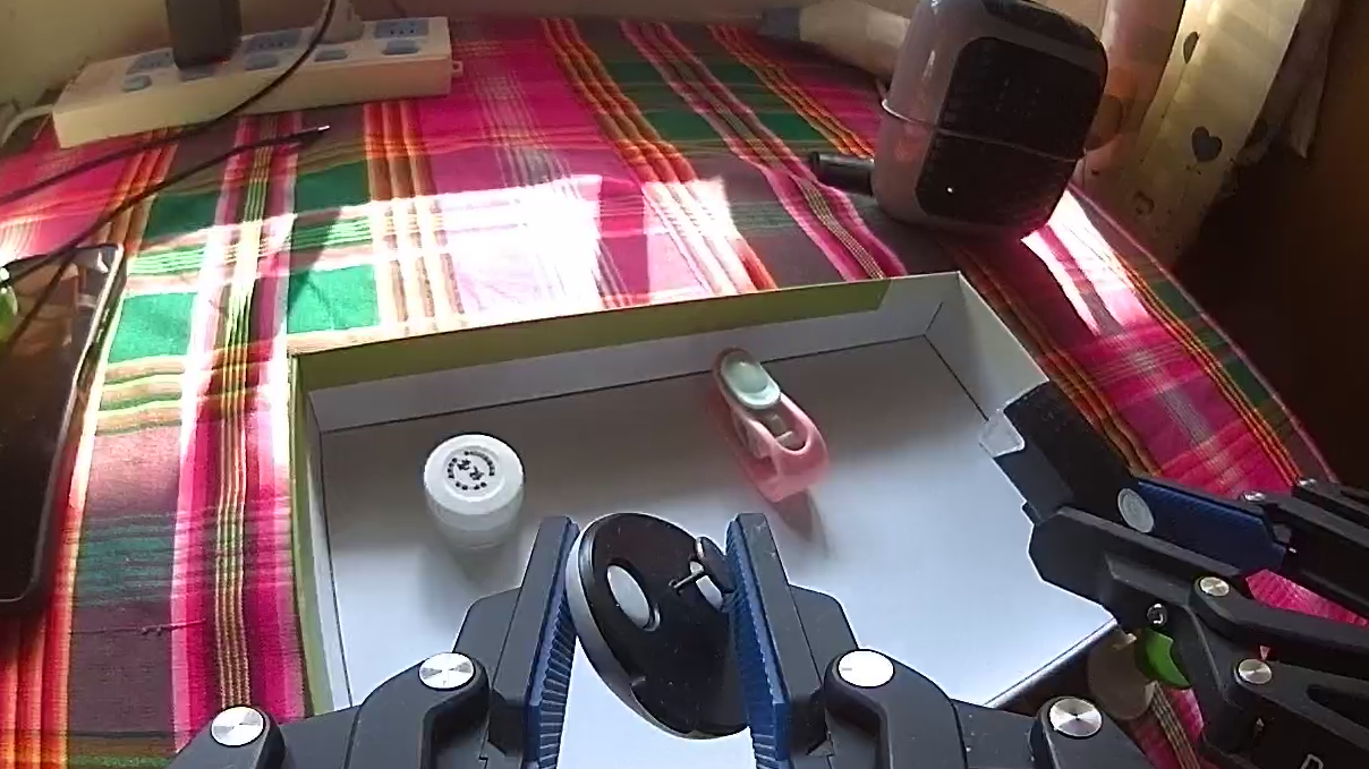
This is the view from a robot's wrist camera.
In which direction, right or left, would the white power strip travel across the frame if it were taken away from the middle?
left
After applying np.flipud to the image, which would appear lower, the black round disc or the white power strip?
the white power strip
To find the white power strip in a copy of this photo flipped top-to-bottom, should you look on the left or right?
left
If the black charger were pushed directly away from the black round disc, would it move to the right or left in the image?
left
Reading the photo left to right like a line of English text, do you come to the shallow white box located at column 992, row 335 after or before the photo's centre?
after
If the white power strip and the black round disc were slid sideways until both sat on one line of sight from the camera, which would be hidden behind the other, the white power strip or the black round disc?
the white power strip
